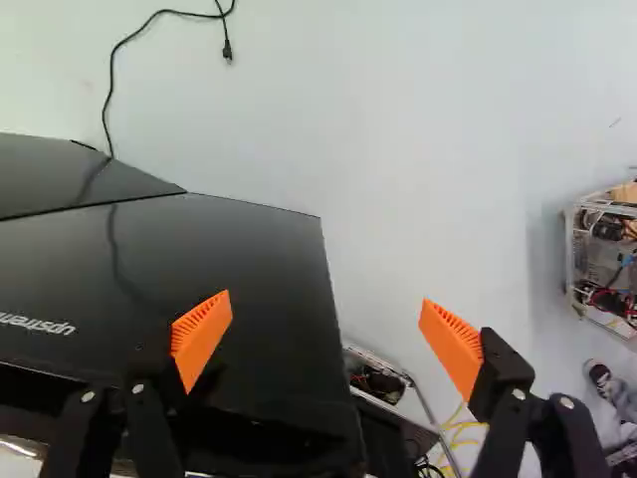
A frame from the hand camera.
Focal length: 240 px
(1) how far away is point (571, 378) from the camera in this shot
(A) 26.4 cm
(B) 127.4 cm
(C) 58.0 cm
Solution: B
(2) Depth of point (391, 188) from the viewer?
(A) 50.7 cm
(B) 91.0 cm
Solution: B
(3) Tell me if point (529, 207) is farther away than point (524, 327).
(A) No
(B) Yes
Solution: A
(4) How far into the scene is point (275, 71), counting from the camera?
(A) 33.8 cm
(B) 51.0 cm
(C) 77.0 cm
Solution: C
